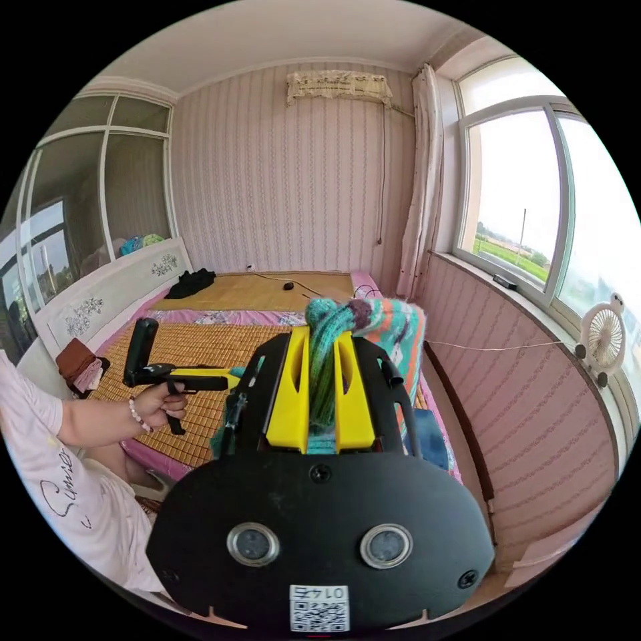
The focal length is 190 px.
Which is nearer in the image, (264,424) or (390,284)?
(264,424)

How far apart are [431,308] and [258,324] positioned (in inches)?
63.02

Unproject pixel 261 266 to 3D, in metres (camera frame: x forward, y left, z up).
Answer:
(2.177, 0.748, 0.743)

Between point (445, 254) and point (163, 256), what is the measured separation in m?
2.98

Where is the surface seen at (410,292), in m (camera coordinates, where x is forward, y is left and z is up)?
(1.966, -0.997, 0.388)

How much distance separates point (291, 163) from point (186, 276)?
5.525ft

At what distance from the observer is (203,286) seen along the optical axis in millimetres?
1772

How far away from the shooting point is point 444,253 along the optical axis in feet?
5.08

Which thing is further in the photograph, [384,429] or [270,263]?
[270,263]

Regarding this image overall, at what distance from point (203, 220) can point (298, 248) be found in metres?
1.27

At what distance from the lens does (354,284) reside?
6.048 feet

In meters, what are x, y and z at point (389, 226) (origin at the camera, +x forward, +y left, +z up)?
(1.802, -0.736, 1.093)

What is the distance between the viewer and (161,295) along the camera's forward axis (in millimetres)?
1594

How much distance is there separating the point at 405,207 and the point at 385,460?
223.7 cm

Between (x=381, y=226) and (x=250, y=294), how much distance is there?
1.54 metres

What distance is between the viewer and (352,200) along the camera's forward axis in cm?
168.9

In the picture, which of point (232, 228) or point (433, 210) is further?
point (232, 228)

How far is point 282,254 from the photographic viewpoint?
2.10m

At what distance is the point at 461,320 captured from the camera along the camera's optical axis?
122.6 cm

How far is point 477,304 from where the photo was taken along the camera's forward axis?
104.0cm

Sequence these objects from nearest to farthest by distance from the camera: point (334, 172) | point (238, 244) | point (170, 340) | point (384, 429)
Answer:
point (384, 429) < point (170, 340) < point (334, 172) < point (238, 244)

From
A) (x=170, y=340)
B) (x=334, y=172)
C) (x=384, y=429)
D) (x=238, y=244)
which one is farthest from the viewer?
(x=238, y=244)

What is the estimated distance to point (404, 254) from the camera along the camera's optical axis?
5.919ft
